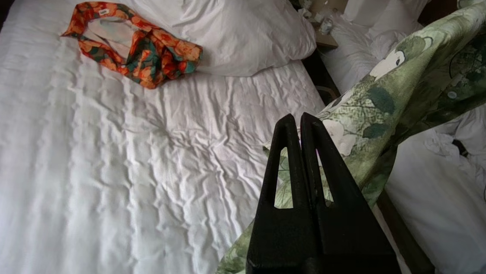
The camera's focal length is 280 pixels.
- Please determine how far apart the pillow at pixel (373,1) and the cloth at pixel (121,40) are. [centimetres] A rough figure will do.
- 189 centimeters.
- Please tell me how long the cloth at pixel (121,40) is. [centimetres] A rough figure will do.
- 42 centimeters.
- Measure the width of the cloth at pixel (121,40) from the image. [centimetres] A rough figure will do.
- 20 centimeters.
